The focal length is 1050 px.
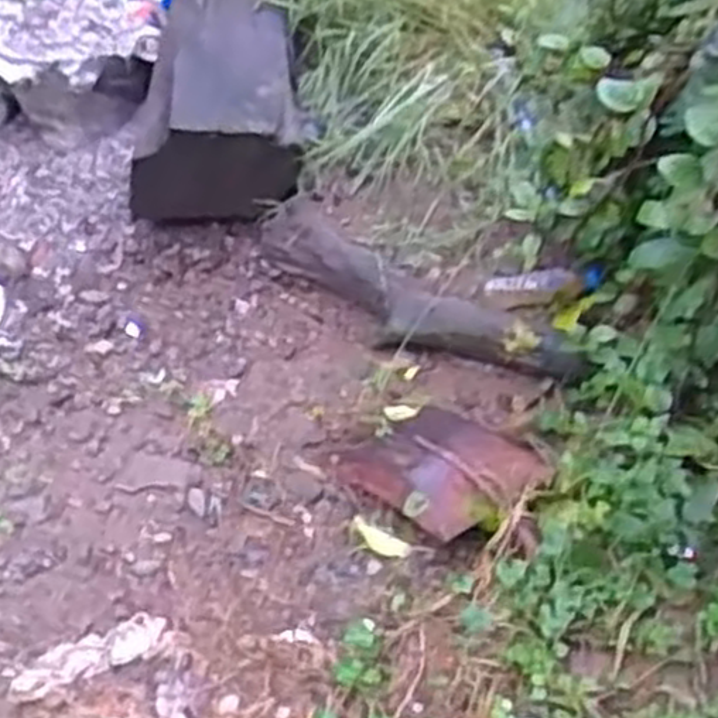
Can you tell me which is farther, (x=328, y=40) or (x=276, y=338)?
(x=328, y=40)

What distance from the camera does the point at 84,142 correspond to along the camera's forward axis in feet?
7.31

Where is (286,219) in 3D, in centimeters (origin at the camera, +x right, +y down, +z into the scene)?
(-12.9, -24.6, 186.5)

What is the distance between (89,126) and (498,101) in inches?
33.47

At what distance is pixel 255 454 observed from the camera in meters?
1.58

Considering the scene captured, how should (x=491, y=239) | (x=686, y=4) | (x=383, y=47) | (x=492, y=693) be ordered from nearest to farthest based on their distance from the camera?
(x=492, y=693), (x=686, y=4), (x=491, y=239), (x=383, y=47)

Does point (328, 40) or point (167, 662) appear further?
point (328, 40)

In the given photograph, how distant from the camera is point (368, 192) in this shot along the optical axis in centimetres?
195.6

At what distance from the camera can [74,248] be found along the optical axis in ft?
6.50

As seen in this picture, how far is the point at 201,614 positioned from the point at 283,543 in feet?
0.49

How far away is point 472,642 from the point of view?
4.317 ft

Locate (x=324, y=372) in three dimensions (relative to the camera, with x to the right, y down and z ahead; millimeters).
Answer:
(-57, 22, 1716)

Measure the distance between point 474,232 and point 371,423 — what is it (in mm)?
406

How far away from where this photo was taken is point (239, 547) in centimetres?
145.4

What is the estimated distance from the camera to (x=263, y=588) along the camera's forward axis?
1404 mm

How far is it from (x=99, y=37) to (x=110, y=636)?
128.0cm

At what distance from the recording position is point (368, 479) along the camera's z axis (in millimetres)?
1503

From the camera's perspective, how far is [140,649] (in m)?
1.36

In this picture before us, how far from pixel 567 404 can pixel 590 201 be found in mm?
303

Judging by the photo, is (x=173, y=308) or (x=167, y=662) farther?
(x=173, y=308)

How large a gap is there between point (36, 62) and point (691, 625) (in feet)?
5.36

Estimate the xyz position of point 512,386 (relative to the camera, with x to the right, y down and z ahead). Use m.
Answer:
(0.246, 0.045, 1.706)

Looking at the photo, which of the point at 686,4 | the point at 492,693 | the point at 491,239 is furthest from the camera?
the point at 491,239
